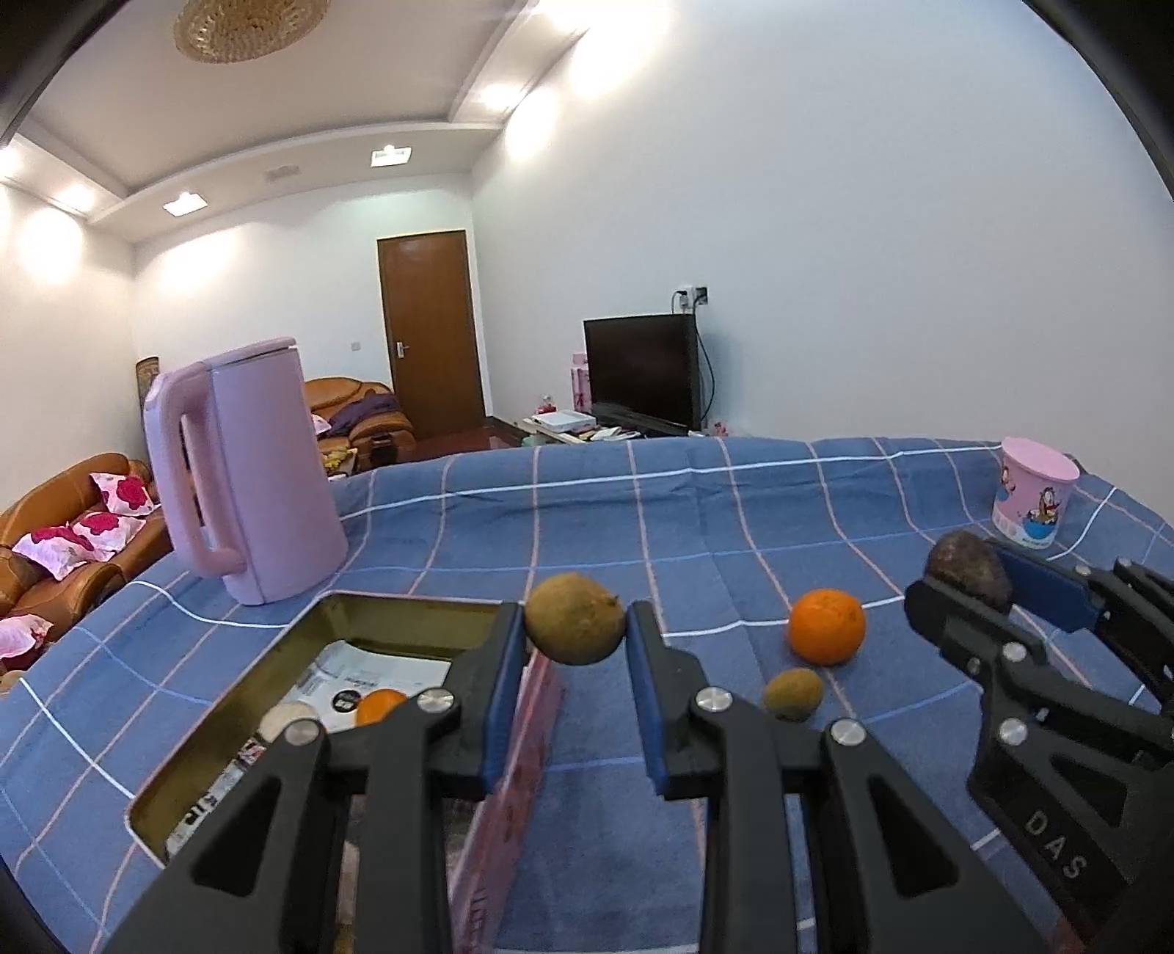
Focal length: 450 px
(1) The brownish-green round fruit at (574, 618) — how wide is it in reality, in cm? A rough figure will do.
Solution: 3 cm
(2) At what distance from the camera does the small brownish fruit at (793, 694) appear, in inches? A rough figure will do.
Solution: 7 in
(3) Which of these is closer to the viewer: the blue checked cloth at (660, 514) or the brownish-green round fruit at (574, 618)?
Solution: The brownish-green round fruit
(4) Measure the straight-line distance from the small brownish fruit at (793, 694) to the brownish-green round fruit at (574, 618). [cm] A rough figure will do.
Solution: 14 cm
